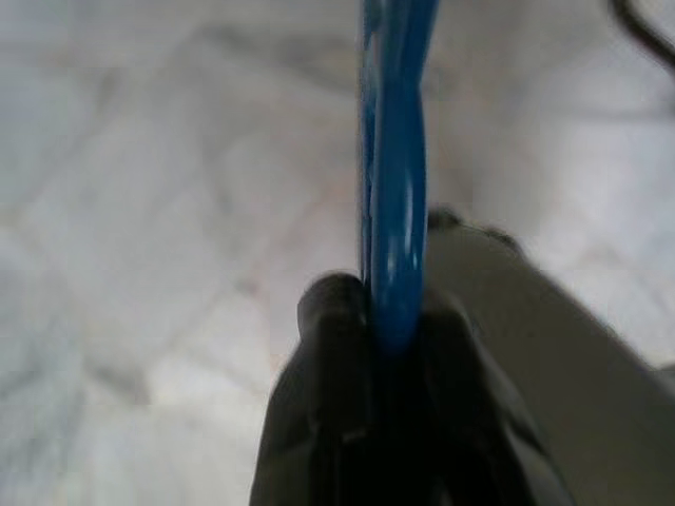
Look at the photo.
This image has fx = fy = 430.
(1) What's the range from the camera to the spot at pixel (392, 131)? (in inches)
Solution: 2.5
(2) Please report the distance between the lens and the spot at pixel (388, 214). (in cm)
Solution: 6.4
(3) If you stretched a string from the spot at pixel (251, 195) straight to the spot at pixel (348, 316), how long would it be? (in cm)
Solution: 57.0
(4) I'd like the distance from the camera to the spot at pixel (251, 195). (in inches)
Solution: 24.3
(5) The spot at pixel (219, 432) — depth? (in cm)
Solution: 64.9
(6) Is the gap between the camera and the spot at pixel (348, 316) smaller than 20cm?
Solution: yes
